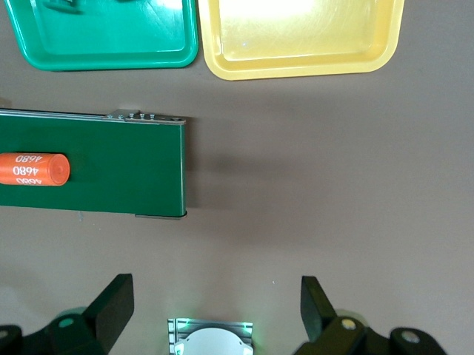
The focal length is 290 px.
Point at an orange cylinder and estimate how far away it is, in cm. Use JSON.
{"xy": [35, 169], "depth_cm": 38.9}
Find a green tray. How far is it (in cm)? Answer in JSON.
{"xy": [126, 158], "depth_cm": 41.9}
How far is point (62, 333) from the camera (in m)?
0.099
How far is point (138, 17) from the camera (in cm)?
40.2
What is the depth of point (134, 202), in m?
0.449
